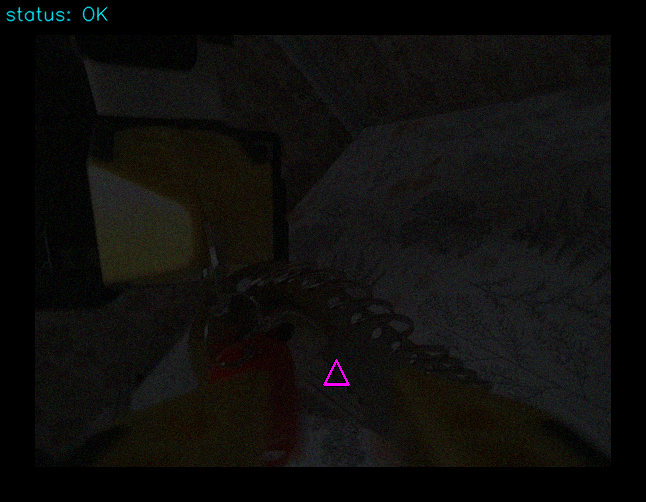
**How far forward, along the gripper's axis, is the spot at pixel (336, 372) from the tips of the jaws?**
1.5 centimetres

